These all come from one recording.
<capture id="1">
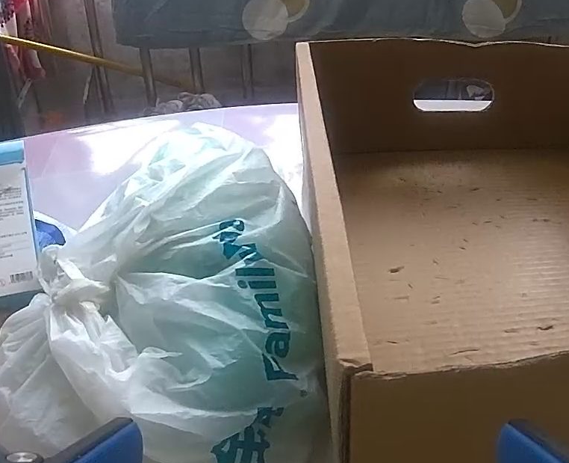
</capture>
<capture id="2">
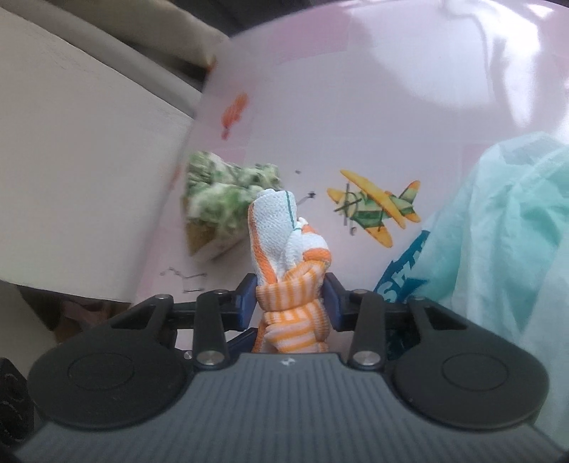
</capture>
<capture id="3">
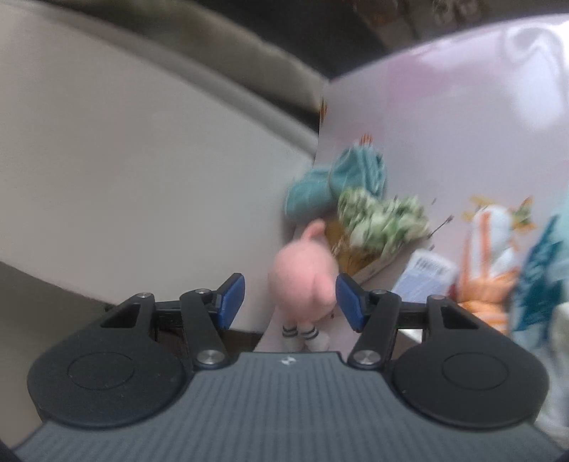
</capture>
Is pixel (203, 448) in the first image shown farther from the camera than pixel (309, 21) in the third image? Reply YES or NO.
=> NO
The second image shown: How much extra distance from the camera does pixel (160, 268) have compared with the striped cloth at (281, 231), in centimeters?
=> 20.7
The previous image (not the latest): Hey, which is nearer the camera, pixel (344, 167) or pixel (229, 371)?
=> pixel (229, 371)
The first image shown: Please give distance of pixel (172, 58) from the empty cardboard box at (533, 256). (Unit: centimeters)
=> 138.8
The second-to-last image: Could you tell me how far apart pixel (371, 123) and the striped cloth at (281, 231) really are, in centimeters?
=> 14.4
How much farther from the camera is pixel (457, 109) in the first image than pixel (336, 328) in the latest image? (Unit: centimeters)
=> 21.5
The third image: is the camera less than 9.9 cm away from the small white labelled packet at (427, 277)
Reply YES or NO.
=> NO
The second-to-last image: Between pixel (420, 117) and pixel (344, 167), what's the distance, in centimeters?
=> 8.1
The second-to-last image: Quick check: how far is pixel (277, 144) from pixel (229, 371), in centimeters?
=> 24.8
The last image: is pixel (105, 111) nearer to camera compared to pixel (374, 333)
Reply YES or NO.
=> NO
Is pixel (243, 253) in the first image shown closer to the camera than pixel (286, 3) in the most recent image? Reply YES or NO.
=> YES
